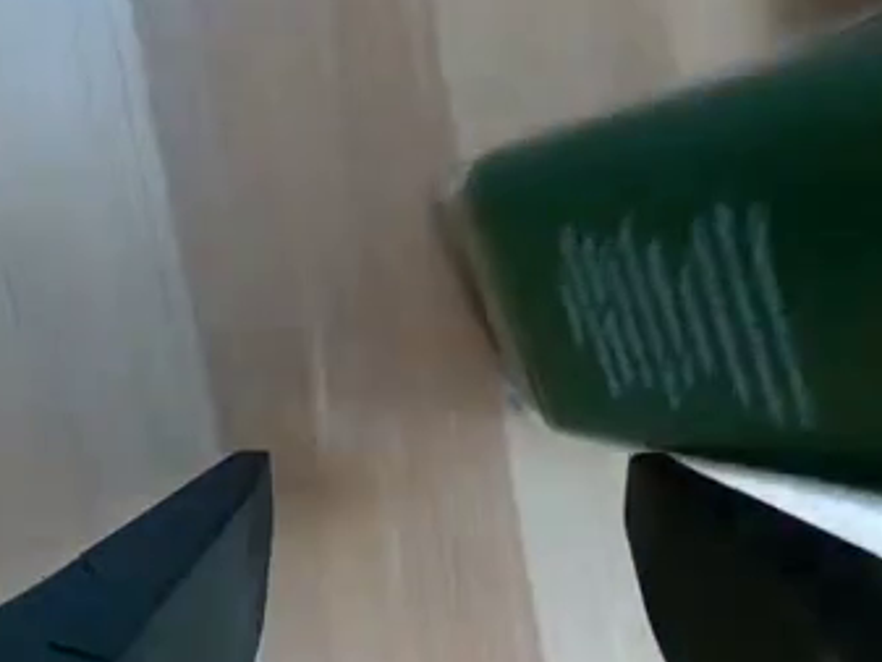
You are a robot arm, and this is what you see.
How much lateral travel brings the tool tip in line with the green-lidded spice jar in inches? Right 1.1 inches.
In the image seen by the wrist camera, must the arm shift upward or downward to aim at the green-lidded spice jar? Up.
